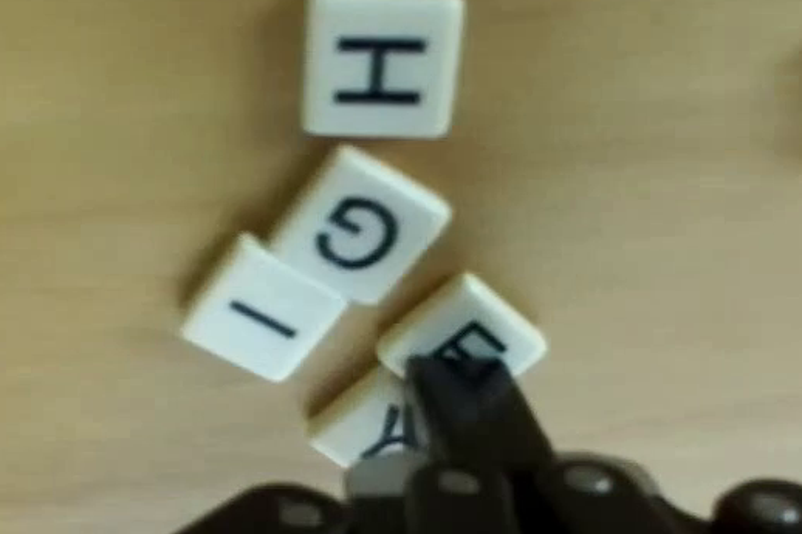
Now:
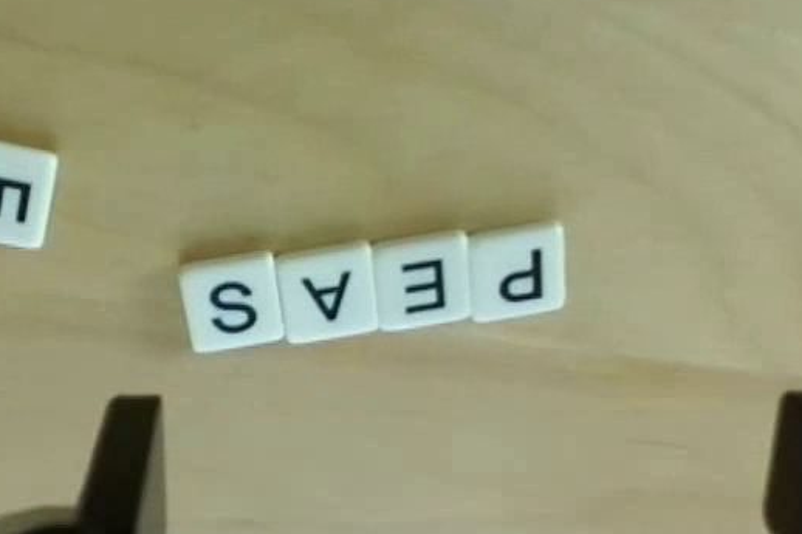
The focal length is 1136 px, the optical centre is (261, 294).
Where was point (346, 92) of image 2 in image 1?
out of view
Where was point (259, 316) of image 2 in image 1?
out of view
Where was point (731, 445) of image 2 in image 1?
out of view
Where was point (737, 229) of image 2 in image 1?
out of view
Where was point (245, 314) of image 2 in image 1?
out of view
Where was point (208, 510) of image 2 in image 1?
out of view
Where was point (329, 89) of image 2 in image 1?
out of view
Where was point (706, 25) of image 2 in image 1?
out of view
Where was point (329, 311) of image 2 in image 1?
out of view
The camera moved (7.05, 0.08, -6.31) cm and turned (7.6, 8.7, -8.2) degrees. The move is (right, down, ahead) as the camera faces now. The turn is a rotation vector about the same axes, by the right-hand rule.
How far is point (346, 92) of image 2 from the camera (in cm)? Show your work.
In image 1: out of view, so can't triangulate
Depth ≈ 20.8 cm
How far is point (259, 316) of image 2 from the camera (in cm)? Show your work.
In image 1: out of view, so can't triangulate
Depth ≈ 22.3 cm
